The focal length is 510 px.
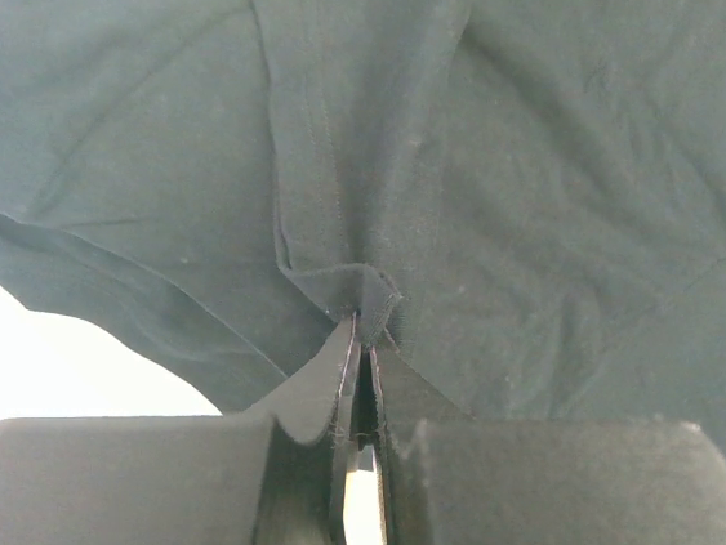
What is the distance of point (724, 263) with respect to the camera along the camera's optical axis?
0.301 metres

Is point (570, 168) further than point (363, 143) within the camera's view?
Yes

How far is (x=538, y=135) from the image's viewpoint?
25.5 cm

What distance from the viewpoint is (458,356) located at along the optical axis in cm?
28.7

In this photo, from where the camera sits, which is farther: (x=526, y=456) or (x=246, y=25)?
(x=246, y=25)

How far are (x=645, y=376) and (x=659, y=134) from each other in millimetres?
151

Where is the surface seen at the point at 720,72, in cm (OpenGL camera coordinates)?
(18.9, 10.6, -26.2)

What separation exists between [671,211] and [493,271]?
110 mm

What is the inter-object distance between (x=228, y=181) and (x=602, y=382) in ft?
0.828

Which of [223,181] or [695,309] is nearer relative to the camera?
[223,181]

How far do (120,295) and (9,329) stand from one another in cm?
5.6

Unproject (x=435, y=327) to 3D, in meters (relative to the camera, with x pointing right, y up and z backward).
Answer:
(0.040, -0.030, -0.278)

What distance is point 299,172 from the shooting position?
215 mm

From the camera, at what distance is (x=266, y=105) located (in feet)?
0.687

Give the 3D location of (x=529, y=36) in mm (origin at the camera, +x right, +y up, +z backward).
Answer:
(79, 113, -238)

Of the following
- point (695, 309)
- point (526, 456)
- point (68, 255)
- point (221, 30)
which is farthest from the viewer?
point (695, 309)

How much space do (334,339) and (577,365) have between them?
0.233 metres

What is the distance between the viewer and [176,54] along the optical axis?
0.199m

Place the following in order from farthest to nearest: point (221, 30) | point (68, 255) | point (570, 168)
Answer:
point (570, 168) → point (68, 255) → point (221, 30)

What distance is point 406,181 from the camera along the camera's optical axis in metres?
0.229

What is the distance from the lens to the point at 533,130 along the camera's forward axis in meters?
0.254

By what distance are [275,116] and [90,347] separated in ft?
0.476

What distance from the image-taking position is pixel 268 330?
22.2cm
